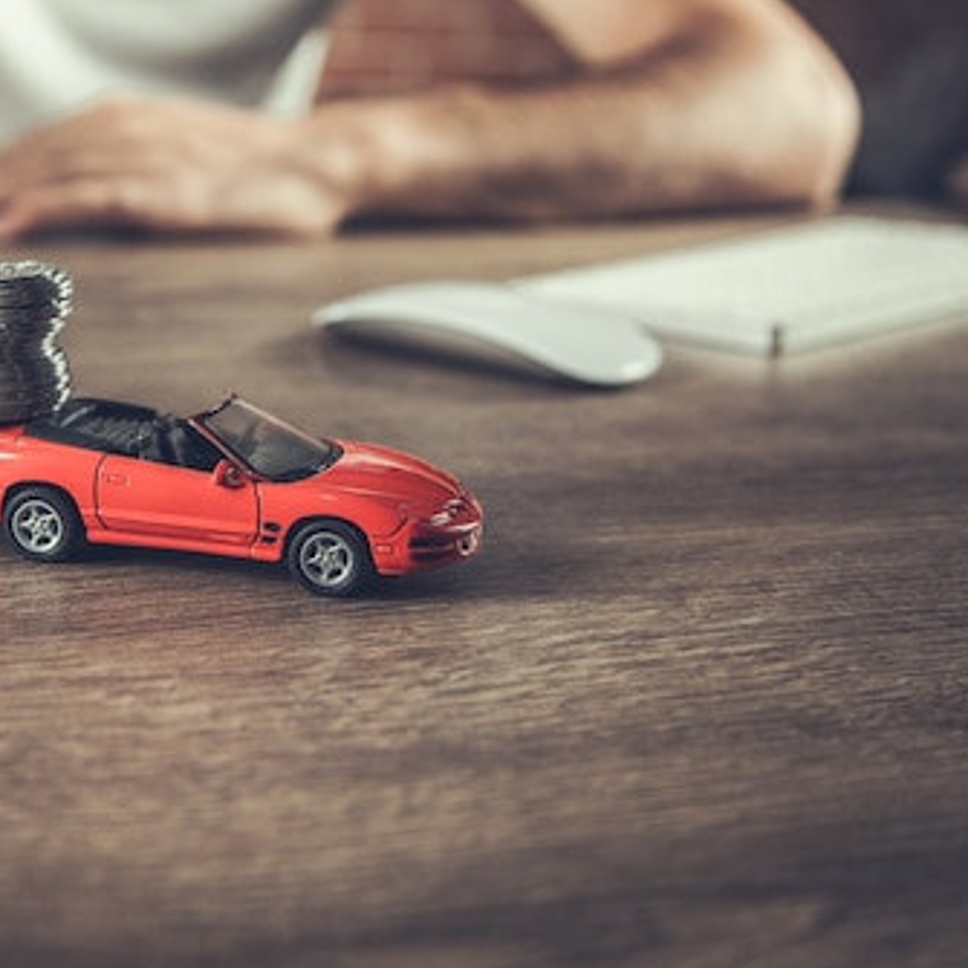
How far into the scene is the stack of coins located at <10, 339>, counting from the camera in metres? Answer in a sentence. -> Its depth is about 0.514 m.
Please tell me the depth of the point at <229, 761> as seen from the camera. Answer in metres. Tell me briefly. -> Depth: 0.425 m.
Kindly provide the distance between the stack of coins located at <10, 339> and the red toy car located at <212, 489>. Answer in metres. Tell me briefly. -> About 0.052 m.
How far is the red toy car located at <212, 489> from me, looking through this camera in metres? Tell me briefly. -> Estimated at 0.500 m.
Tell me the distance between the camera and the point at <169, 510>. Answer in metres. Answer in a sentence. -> It's roughly 0.503 m from the lens.
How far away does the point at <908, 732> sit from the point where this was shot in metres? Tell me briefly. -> Close to 0.440 m.
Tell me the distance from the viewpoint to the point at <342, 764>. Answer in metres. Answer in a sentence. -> Its depth is about 0.424 m.
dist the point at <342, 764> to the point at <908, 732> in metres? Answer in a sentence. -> I get 0.100 m.
